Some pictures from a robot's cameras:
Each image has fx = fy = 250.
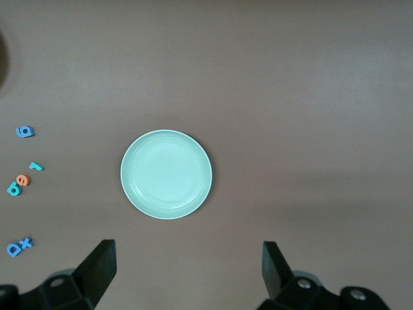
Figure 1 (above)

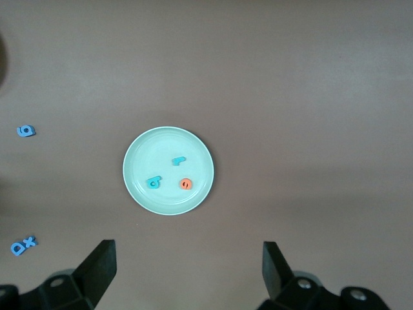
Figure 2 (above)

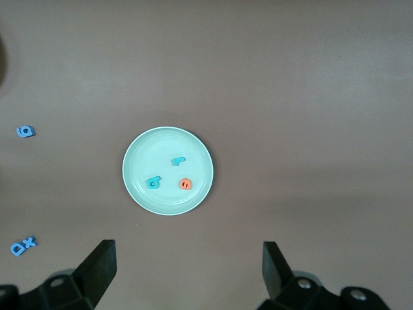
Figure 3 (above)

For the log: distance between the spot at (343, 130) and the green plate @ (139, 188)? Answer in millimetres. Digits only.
476

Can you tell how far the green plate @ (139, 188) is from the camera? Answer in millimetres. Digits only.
568

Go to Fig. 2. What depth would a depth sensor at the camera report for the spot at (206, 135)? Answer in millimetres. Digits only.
558

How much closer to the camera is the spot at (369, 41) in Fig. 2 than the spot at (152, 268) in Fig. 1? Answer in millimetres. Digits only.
81

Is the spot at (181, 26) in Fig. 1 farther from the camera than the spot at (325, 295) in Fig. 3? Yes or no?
yes

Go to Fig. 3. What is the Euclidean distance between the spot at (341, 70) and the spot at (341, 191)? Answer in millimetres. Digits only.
270

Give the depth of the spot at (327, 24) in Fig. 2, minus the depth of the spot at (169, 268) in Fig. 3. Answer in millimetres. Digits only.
-94

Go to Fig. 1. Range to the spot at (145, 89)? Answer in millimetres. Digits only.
541

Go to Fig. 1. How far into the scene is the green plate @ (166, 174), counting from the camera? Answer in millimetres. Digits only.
562

